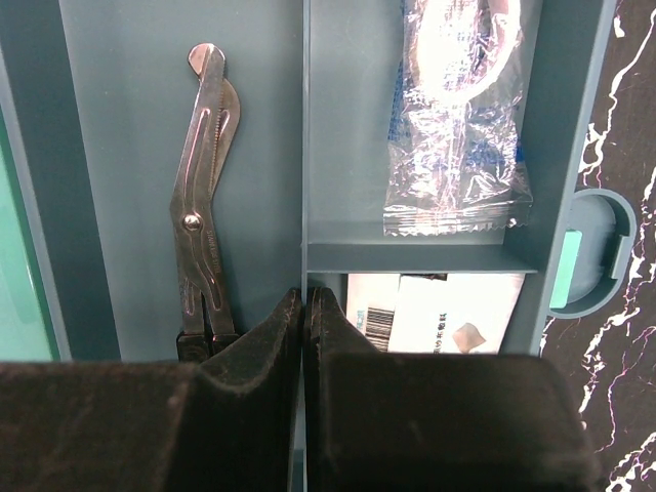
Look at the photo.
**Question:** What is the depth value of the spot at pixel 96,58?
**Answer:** 11.9 cm.

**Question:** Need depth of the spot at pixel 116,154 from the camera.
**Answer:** 12.9 cm.

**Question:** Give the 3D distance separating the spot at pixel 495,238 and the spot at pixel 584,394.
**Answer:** 24.3 cm.

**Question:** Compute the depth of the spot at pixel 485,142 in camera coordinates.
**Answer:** 12.1 cm.

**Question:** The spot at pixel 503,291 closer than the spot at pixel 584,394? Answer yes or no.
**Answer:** Yes.

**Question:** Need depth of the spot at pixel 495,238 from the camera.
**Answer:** 13.9 cm.

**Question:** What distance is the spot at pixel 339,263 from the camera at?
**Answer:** 13.3 cm.

